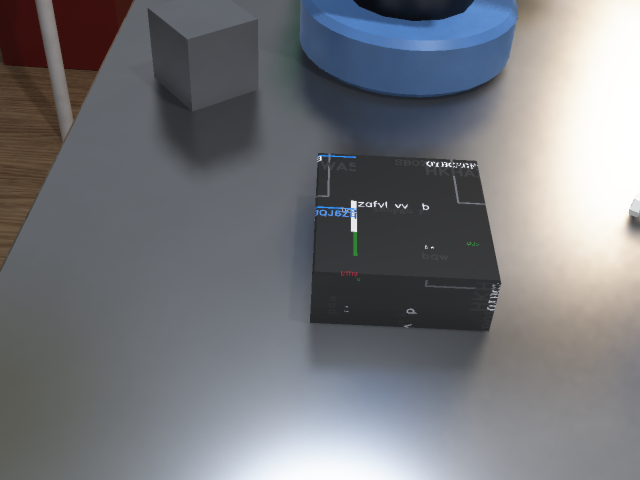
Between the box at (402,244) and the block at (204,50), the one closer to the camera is the box.
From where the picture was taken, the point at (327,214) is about 13.4 in away.
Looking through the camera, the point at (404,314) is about 12.9 in away.
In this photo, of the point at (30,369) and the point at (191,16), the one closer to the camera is the point at (30,369).
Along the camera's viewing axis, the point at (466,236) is 13.1 in out.
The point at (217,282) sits 13.7 in from the camera.
